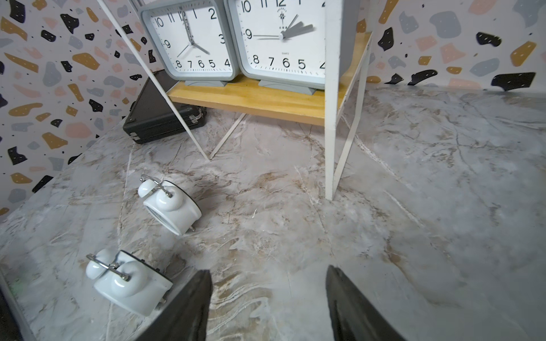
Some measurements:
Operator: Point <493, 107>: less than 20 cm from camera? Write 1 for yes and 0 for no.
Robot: 0
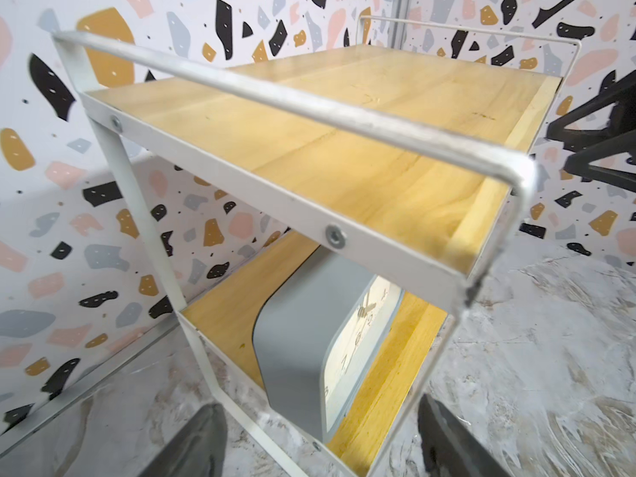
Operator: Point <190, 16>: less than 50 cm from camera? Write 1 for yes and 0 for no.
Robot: 1
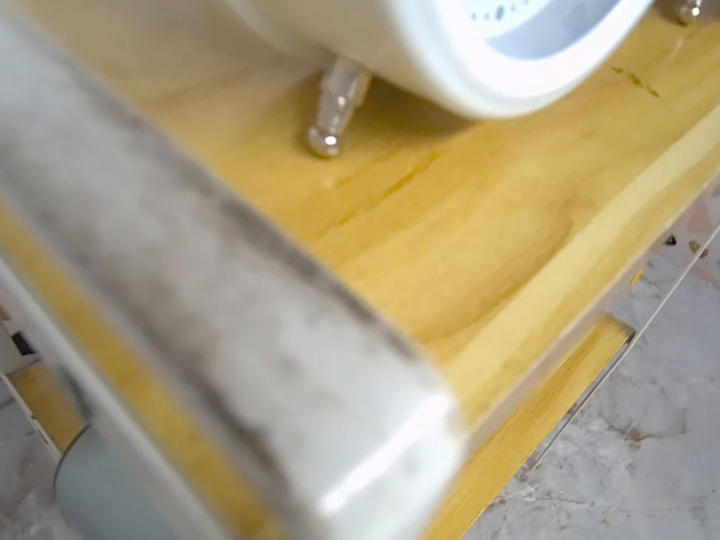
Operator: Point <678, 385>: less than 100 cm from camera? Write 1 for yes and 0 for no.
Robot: 1
